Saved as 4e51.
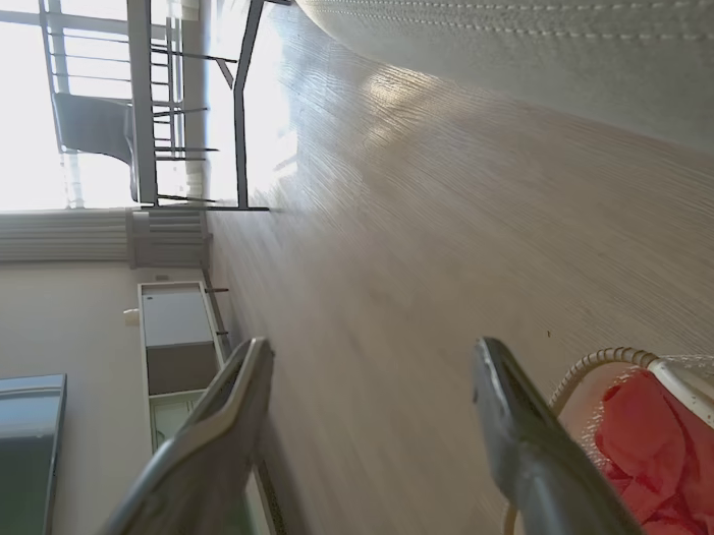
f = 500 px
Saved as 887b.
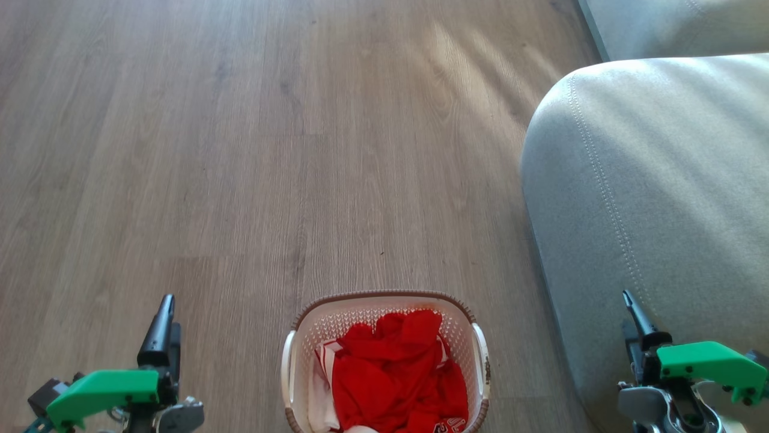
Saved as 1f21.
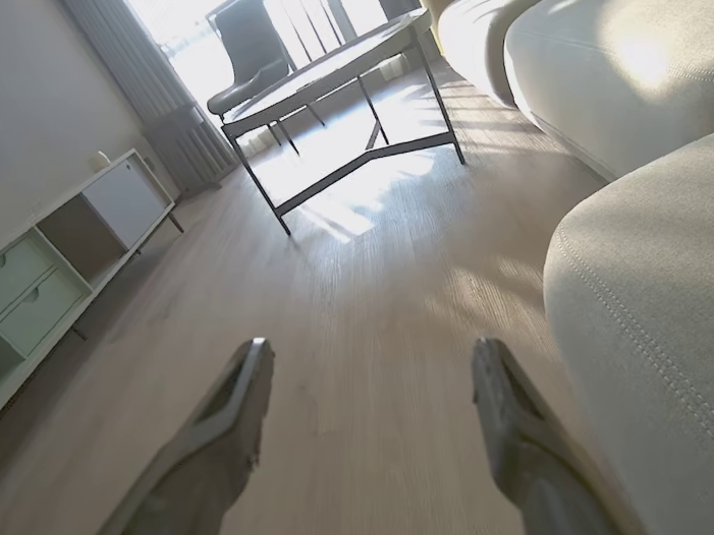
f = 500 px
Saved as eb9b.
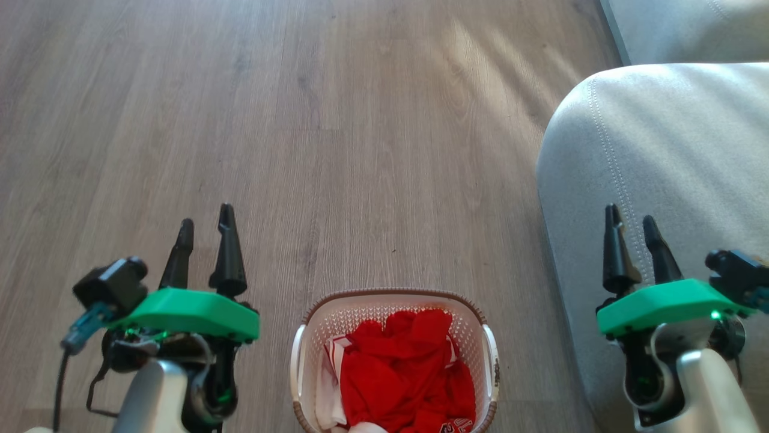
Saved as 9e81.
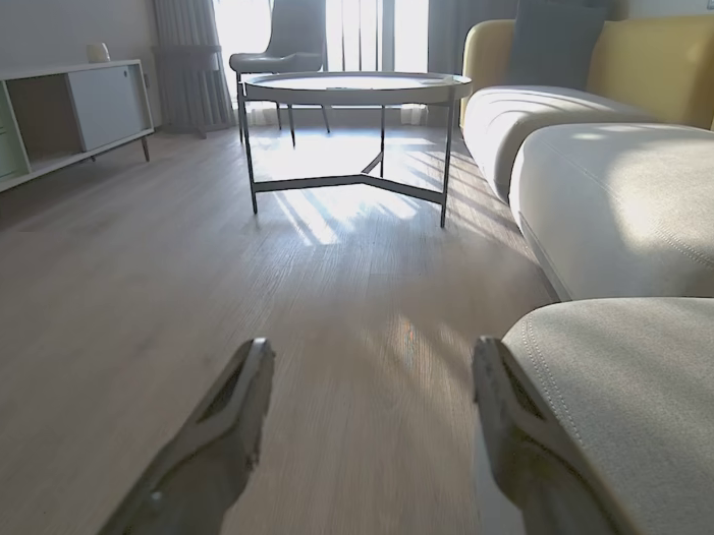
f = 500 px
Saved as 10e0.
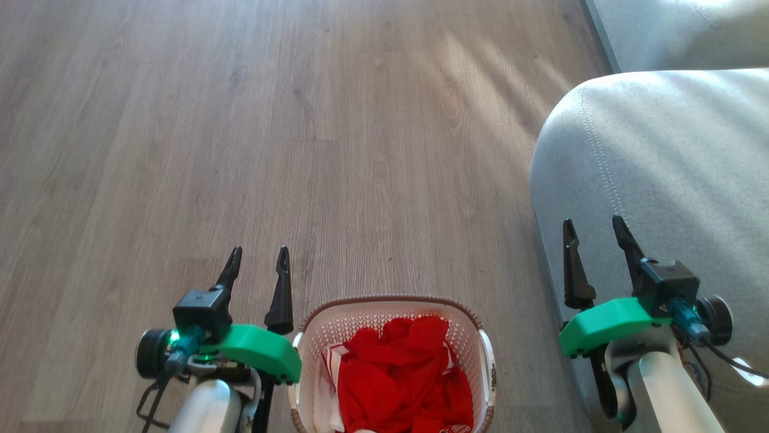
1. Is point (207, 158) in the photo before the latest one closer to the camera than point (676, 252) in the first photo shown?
no
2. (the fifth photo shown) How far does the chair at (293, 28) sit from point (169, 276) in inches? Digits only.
103
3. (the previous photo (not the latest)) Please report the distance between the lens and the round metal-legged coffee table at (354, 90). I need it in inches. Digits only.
61
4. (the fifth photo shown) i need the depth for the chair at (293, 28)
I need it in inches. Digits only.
136
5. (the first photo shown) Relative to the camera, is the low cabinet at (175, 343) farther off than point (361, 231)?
yes
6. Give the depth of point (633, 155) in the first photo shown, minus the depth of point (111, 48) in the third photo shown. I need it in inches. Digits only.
-124
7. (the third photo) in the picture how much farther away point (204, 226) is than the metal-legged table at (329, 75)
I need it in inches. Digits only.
50
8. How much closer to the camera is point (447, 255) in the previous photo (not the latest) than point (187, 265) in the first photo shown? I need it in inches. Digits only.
94
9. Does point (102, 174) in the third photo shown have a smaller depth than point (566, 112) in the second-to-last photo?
no
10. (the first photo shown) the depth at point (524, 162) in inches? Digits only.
26
